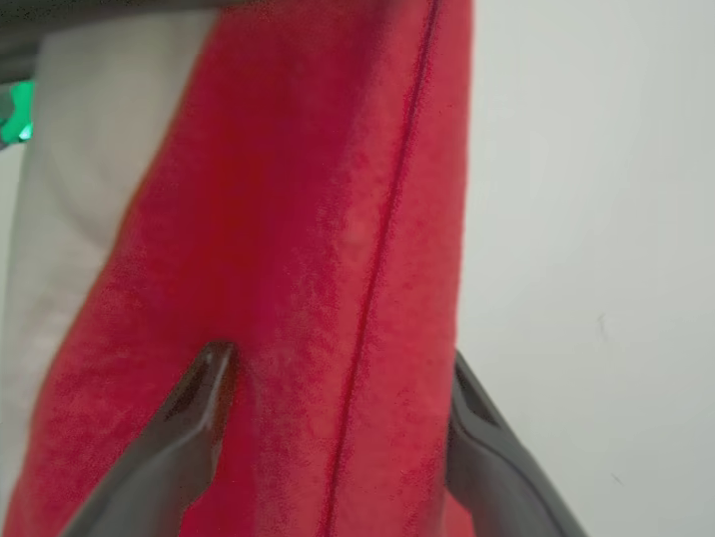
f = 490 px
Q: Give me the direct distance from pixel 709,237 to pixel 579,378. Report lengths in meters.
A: Just about 0.181 m.
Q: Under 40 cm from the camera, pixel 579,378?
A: No.
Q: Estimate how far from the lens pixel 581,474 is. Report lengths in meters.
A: 0.524 m.
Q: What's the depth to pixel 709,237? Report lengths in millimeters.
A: It's 436 mm away.
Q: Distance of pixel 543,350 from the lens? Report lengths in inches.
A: It's roughly 21.1 in from the lens.
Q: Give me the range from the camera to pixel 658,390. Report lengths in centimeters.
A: It's roughly 47.0 cm from the lens.
